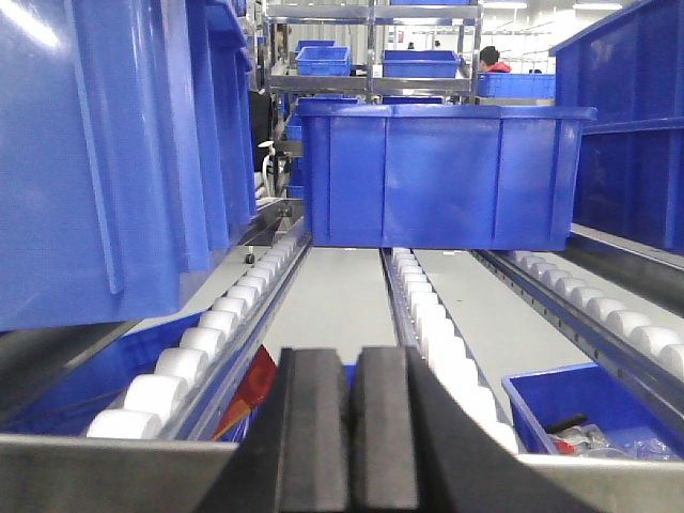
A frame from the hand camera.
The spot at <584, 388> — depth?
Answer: approx. 1.092 meters
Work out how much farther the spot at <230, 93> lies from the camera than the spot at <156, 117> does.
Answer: approx. 0.306 meters
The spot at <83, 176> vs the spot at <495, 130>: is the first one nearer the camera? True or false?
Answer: true
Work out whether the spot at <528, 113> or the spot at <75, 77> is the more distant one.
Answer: the spot at <528, 113>
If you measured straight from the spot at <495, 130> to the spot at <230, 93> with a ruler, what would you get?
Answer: approx. 0.305 meters
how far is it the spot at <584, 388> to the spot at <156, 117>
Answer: approx. 1.081 meters
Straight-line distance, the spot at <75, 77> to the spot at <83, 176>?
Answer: approx. 0.044 meters
